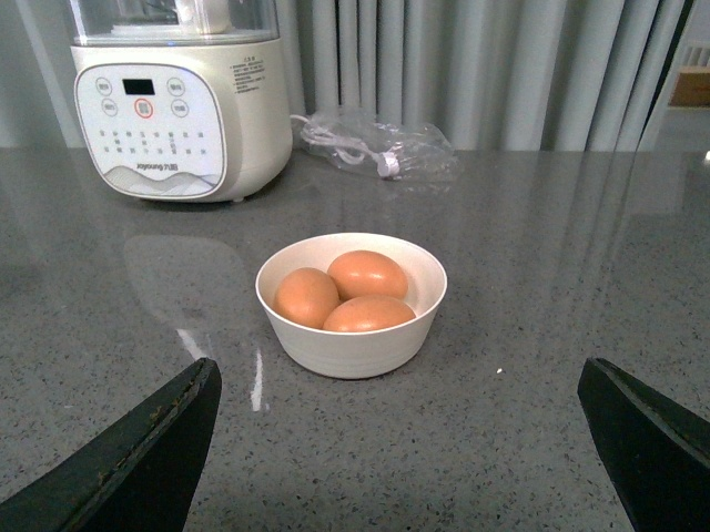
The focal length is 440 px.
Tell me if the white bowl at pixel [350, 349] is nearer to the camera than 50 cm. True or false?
true

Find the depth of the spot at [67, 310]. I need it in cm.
33.2 cm

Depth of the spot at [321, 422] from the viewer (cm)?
23.9 cm

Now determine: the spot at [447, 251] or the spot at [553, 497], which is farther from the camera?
the spot at [447, 251]

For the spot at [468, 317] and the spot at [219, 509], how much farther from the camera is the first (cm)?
12.2 cm

